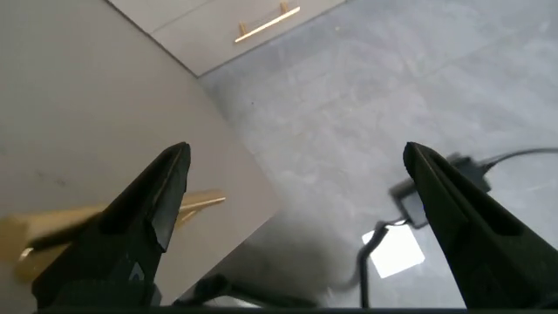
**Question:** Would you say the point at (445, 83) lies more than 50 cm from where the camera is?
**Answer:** yes

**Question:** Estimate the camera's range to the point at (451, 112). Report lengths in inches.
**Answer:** It's roughly 29.2 in from the lens.

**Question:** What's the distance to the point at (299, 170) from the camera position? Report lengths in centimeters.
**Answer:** 77.6 cm or so.

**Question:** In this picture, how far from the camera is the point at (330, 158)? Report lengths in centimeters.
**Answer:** Depth: 77.0 cm.

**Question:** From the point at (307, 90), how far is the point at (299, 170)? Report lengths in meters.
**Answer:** Best guess: 0.228 m.

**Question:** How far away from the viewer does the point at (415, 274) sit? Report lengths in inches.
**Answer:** 28.2 in from the camera.

